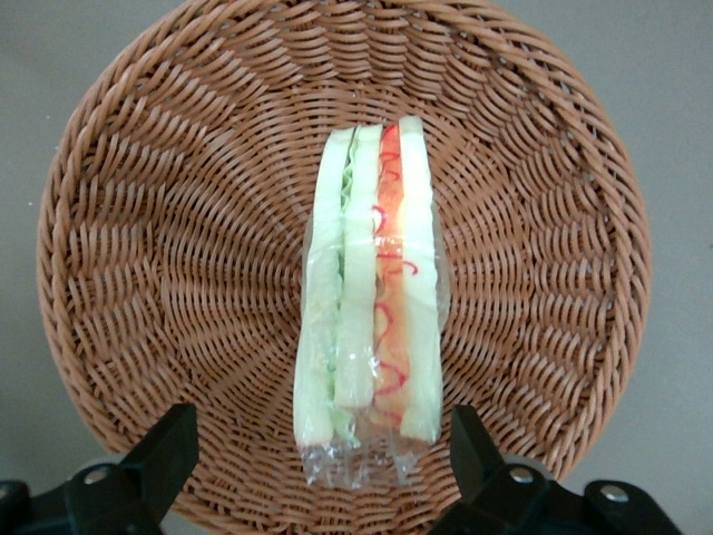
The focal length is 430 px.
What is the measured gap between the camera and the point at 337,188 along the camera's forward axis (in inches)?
7.42

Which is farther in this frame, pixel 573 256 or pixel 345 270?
pixel 573 256

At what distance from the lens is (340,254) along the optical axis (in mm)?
169

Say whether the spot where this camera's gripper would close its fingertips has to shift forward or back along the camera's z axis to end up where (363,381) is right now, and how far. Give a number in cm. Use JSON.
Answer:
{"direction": "back", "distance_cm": 2.4}

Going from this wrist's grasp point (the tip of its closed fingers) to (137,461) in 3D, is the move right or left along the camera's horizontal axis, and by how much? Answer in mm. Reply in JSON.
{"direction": "left", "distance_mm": 46}

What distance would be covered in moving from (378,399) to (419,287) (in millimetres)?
44

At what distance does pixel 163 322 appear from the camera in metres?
0.262

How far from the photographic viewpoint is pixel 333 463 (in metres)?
0.136

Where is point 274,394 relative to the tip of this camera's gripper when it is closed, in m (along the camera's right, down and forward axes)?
(-0.040, 0.021, 0.100)

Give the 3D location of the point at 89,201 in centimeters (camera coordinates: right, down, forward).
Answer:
(-13.4, -3.6, 21.2)

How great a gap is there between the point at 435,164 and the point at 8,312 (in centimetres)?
28.1

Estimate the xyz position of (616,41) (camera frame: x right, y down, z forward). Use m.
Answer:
(0.141, -0.127, 0.235)

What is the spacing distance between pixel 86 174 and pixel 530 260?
0.766ft

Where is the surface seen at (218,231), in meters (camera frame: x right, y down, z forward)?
(-0.081, -0.024, 0.248)

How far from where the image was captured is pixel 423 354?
0.476ft

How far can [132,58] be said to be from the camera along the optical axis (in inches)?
7.58

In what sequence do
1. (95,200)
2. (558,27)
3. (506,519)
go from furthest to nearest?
1. (558,27)
2. (95,200)
3. (506,519)

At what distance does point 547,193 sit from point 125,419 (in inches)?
9.94

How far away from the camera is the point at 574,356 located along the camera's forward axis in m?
0.219

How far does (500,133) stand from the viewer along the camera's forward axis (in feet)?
0.718

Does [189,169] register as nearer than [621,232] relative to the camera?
No

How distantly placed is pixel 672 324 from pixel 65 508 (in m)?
0.306

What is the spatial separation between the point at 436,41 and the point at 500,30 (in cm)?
2.8

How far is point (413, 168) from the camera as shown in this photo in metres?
0.187

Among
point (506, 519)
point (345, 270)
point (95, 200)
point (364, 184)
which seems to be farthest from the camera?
point (95, 200)

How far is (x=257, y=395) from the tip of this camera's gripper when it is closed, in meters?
0.114
